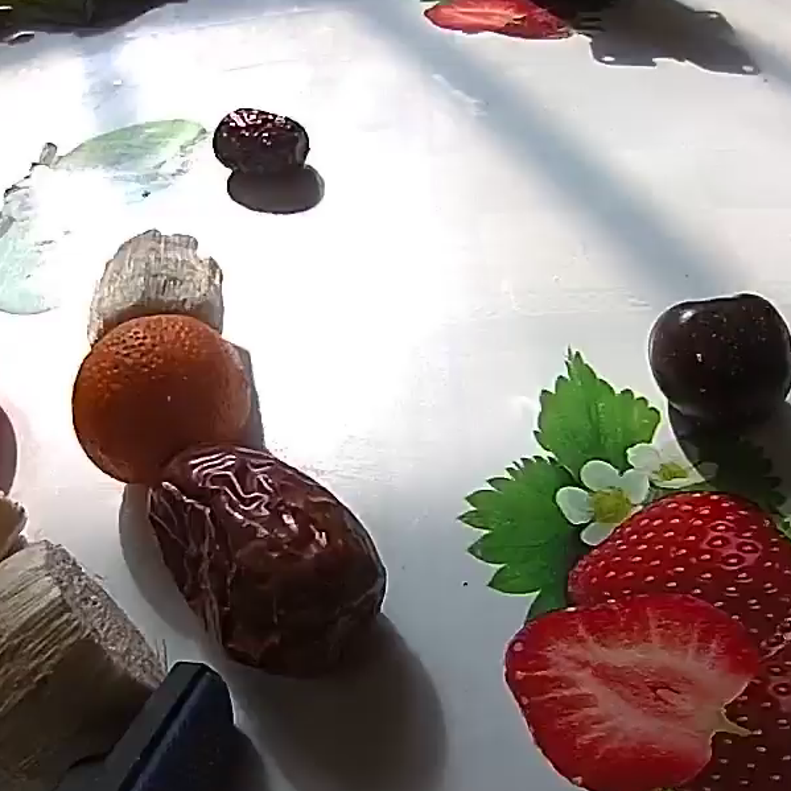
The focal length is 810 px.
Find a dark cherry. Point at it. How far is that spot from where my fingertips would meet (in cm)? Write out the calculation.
Where the fingertips would meet: pixel (519, 675), depth ≈ 12.9 cm
Dark cherry: pixel (720, 354), depth ≈ 13.8 cm
Forward = object depth − fingertip depth = 13.8 − 12.9 = 0.9 cm
Right of the fingertips ≈ 3.5 cm
Down from the fingertips ≈ -5.4 cm
Total distance = √(forward² + right² + down²) = √(0.9² + 3.5² + (-5.4)²) = 6.5 cm
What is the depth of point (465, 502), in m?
0.141
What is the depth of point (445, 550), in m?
0.135
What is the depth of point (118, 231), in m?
0.191
